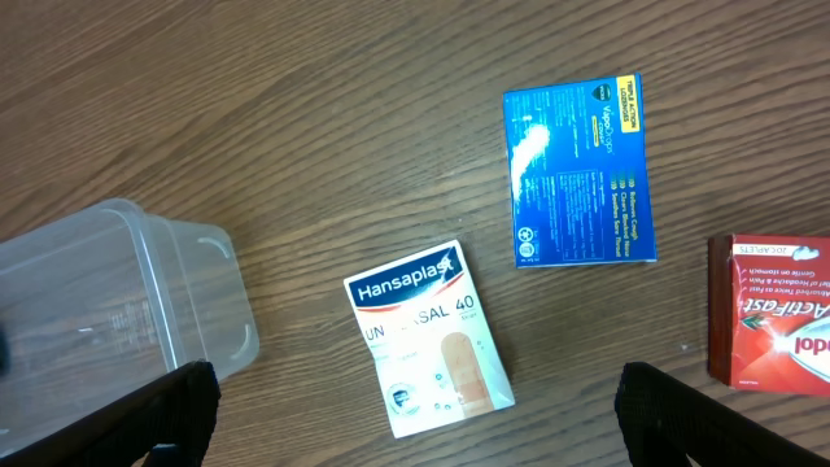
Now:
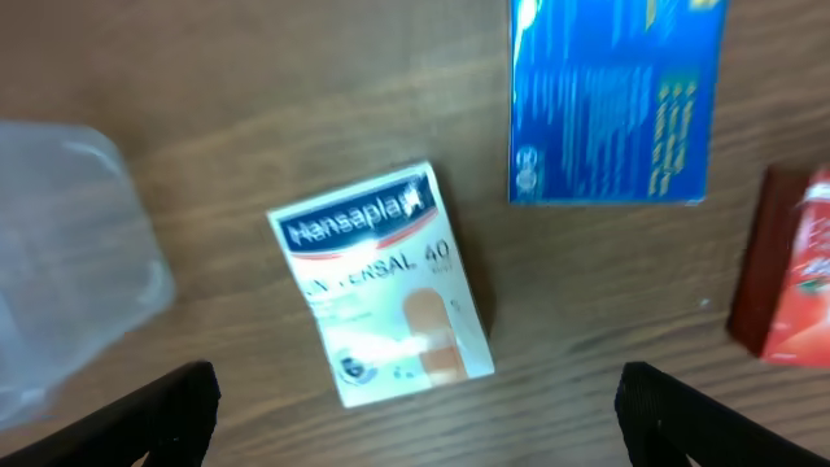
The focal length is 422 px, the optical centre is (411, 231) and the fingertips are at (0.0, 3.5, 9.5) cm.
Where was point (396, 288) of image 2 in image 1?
[435, 333]
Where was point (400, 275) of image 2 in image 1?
[438, 322]
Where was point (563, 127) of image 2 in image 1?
[549, 212]
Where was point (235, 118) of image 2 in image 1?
[317, 216]
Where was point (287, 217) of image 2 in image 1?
[356, 281]
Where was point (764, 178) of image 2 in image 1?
[707, 246]
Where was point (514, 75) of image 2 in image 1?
[512, 180]
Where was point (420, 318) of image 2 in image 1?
[454, 356]
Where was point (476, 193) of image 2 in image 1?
[491, 265]
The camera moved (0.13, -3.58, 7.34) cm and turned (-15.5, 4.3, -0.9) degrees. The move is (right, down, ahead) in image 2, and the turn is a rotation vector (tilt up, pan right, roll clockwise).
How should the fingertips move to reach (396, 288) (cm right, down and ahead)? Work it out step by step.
Same point in image 1: (435, 333)
Lens distortion: small
With the camera's turn undone = (435, 333) rotated by (15.5, -4.3, 0.9) degrees = (402, 217)
Disparity in y = 217 − 288 = -71 px
Pixels from centre = 217 − 231 = -14 px
Depth = (focal length × move down − pixels from centre × move ahead) ÷ disparity = (422 × (-3.58) − (-14) × 7.34) ÷ (-71) = (-1510.76 − (-102.76)) ÷ (-71) = -1408 ÷ (-71) = 19.8 cm
Right of the camera = (x − centre x) × depth ÷ focal length = (396 − 411) × 19.8 ÷ 422 = -0.7 cm
Down from the camera = (y − centre y) × depth ÷ focal length = (288 − 231) × 19.8 ÷ 422 = 2.7 cm
Offset = (right, down, depth) − fingertips = (-0.7, 2.7, 19.8) − (0.0, 3.5, 9.5) = (-0.7, -0.8, 10.3) cm
Between the fingers? no
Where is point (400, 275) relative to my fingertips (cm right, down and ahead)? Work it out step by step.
Same point in image 1: (438, 322)
Lens distortion: small
With the camera's turn undone = (438, 322) rotated by (15.5, -4.3, 0.9) degrees = (405, 206)
Disparity in y = 206 − 275 = -69 px
Pixels from centre = 206 − 231 = -25 px
Depth = (focal length × move down − pixels from centre × move ahead) ÷ disparity = (422 × (-3.58) − (-25) × 7.34) ÷ (-69) = (-1510.76 − (-183.5)) ÷ (-69) = -1327.26 ÷ (-69) = 19.2 cm
Right of the camera = (x − centre x) × depth ÷ focal length = (400 − 411) × 19.2 ÷ 422 = -0.5 cm
Down from the camera = (y − centre y) × depth ÷ focal length = (275 − 231) × 19.2 ÷ 422 = 2.0 cm
Offset = (right, down, depth) − fingertips = (-0.5, 2.0, 19.2) − (0.0, 3.5, 9.5) = (-0.5, -1.5, 9.7) cm
Between the fingers? no
